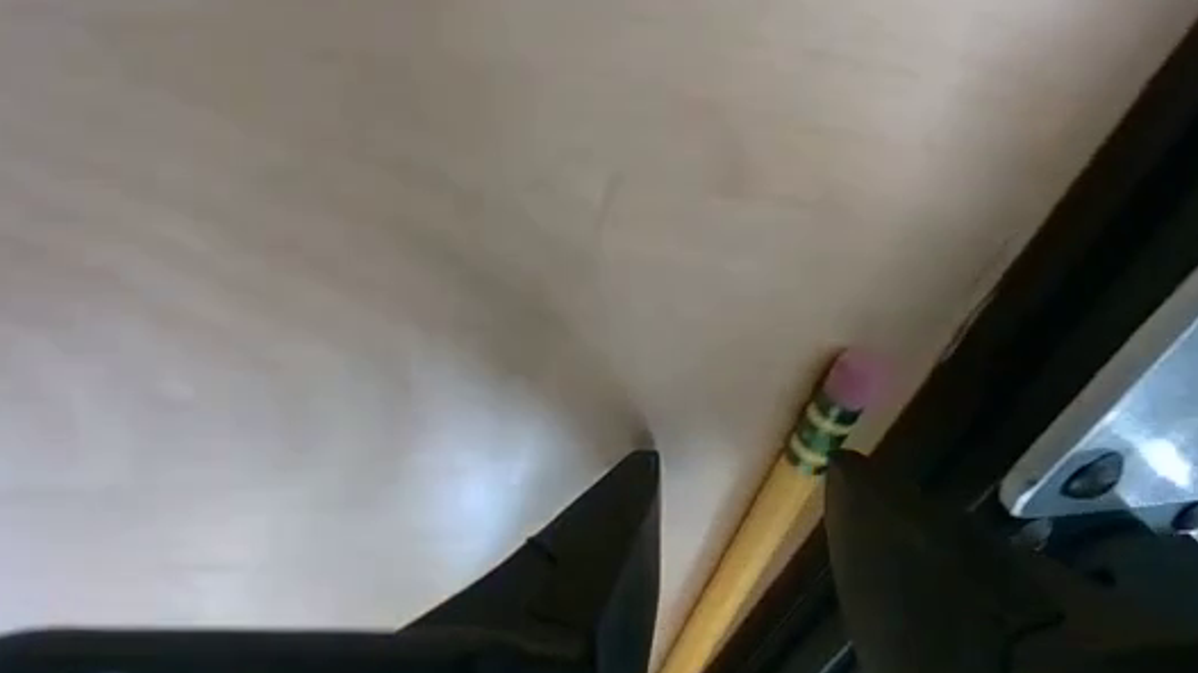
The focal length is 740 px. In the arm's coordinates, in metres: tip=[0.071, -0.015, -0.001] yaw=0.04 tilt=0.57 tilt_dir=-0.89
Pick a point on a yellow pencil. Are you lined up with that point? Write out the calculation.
Yellow pencil: at (785, 503)
Going straight down, the gripper lands at: (727, 451)
Error right in the picture: about 0.009 m
Error up in the picture: about -0.011 m
Picture right, in the arm's axes = (cos(yaw), sin(yaw)) = (cos(0.04), sin(0.04)) = (0.999, 0.040)
Picture up, in the arm's axes = (-sin(yaw), cos(yaw)) = (-0.040, 0.999)
Move = error right * picture right + error up * picture up = 0.009 * (0.999, 0.040) + (-0.011) * (-0.040, 0.999) = (0.009, -0.011) m
New position = tip + move = (0.071, -0.015) + (0.009, -0.011) = (0.080, -0.026) m
Length of the move = sqrt(0.009^2 + (-0.011)^2) = 0.014 m
Lined up (within 0.02 m)? 0.014 < 0.02, so yes
